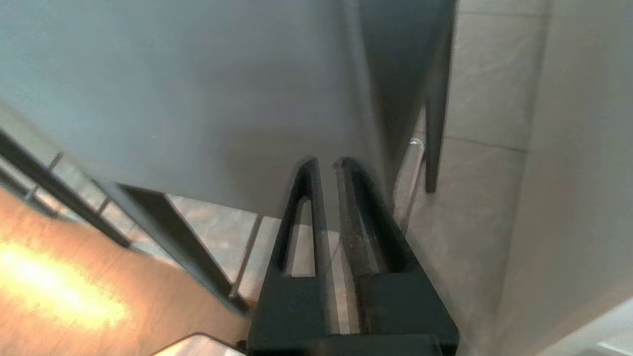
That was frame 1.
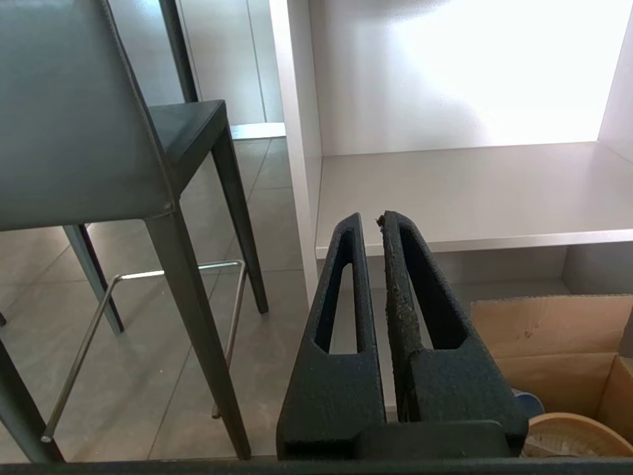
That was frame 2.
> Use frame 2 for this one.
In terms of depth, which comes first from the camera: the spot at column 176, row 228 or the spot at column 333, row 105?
spot at column 176, row 228
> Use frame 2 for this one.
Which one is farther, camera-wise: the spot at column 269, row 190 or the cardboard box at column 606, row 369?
spot at column 269, row 190
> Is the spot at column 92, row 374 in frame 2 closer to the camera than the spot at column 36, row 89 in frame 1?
no
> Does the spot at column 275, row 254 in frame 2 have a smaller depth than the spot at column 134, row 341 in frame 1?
no
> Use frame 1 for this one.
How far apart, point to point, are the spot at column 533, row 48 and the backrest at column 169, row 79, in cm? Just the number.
126.1
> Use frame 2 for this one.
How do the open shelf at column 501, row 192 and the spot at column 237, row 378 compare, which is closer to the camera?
open shelf at column 501, row 192
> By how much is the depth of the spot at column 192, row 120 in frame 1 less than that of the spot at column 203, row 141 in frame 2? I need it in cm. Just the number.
45.3
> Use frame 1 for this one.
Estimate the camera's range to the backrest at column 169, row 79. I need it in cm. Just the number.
21.4
